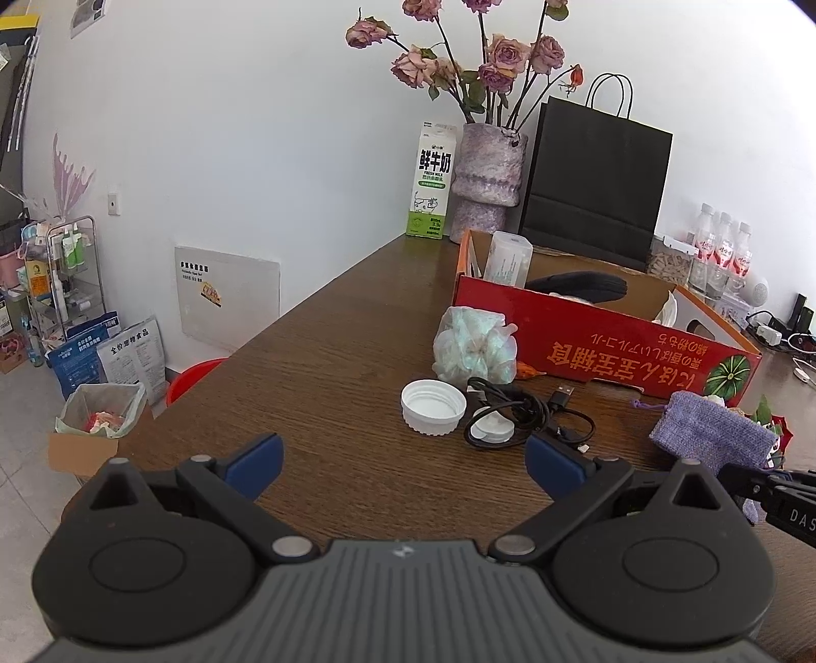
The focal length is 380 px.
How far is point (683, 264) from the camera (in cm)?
60.0
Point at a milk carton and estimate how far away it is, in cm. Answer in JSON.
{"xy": [437, 139], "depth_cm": 65.9}
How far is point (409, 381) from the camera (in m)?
0.29
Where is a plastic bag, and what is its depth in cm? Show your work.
Pixel: (474, 343)
Opposite edges: (433, 346), (516, 349)
Size in the image = sqrt((516 - 433)**2 + (349 - 346)**2) = 83 px
Actual size ~ 5.8 cm
Distance from the camera = focal length * actual size / size in the image = 380 * 5.8 / 83 = 26.6 cm
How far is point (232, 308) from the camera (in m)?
1.08
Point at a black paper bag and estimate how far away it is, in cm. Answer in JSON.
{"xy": [599, 167], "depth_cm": 58.6}
